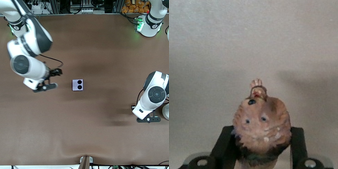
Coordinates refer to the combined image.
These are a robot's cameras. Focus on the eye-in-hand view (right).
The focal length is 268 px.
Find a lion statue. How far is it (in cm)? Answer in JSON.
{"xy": [261, 125], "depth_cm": 13.0}
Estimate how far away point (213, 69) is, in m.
0.244
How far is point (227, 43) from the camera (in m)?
0.238
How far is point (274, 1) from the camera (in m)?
0.226
